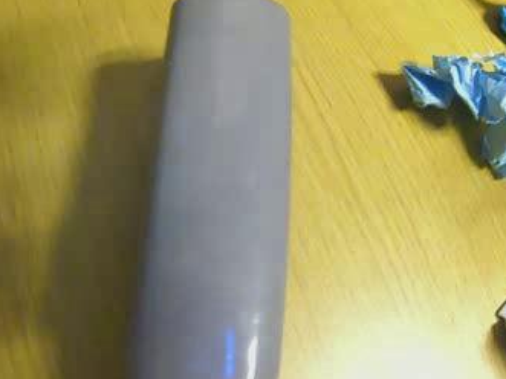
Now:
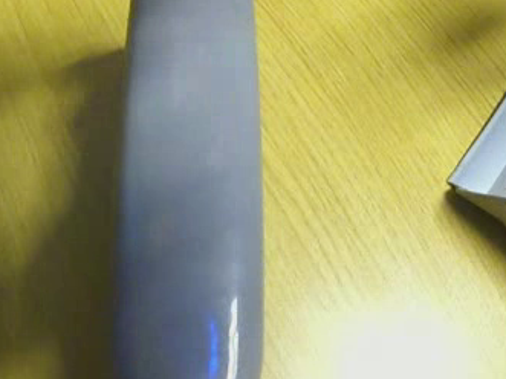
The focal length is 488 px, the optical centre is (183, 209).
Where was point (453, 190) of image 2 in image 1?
moved
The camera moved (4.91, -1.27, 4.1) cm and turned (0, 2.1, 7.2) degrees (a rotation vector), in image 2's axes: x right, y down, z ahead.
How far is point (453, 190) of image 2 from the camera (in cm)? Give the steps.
Same point in image 1: it moved, so can't triangulate
Depth by eye ≈ 15.1 cm
